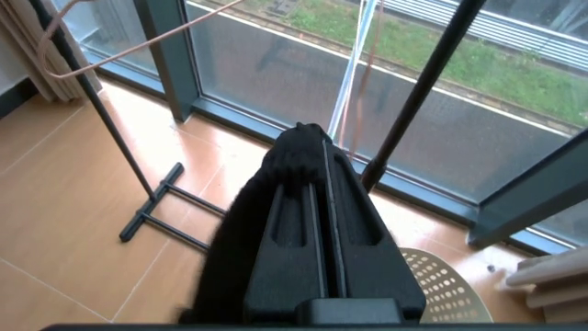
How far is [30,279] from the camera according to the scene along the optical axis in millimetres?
1056

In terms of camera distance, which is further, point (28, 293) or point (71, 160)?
point (71, 160)

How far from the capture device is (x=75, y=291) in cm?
105.0

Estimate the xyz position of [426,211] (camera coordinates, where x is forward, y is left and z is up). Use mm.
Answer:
(1388, -624, -226)

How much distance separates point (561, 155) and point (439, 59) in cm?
100.6

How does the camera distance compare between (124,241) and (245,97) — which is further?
(245,97)

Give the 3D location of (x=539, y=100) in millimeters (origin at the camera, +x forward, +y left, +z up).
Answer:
(877, -734, 186)

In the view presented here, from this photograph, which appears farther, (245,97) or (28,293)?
(245,97)

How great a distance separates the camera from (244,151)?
4.806ft

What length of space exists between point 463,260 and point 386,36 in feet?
3.29

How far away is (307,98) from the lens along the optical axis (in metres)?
1.29

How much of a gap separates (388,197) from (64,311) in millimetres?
1362

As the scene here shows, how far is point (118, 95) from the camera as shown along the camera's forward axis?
1.58 metres

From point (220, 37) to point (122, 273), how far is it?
1.01 metres

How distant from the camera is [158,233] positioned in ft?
3.93

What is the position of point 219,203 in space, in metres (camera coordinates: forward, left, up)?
(1.292, 0.329, -0.177)

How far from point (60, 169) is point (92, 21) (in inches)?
29.96

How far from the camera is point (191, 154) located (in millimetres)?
1424

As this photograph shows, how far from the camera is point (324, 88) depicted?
3.958 feet

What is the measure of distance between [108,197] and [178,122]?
0.49m

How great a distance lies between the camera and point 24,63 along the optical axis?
1330mm
